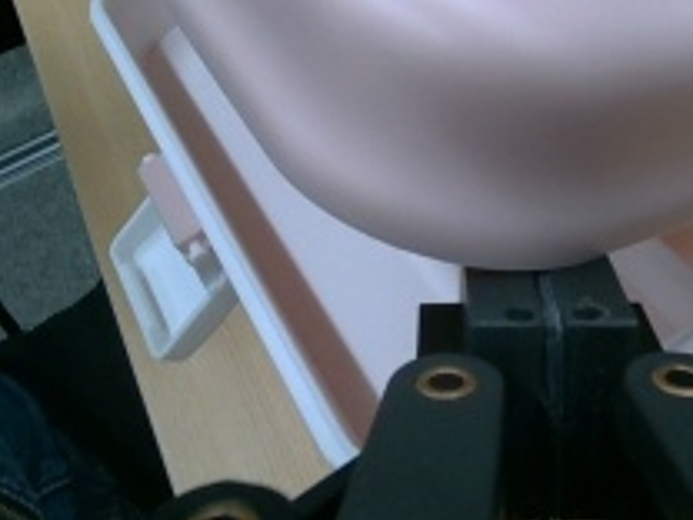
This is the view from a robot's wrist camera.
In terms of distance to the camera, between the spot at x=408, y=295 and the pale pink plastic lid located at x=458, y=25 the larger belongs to the spot at x=408, y=295.
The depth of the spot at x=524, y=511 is 8 centimeters.
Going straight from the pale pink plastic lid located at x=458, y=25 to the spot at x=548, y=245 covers 3 centimeters.
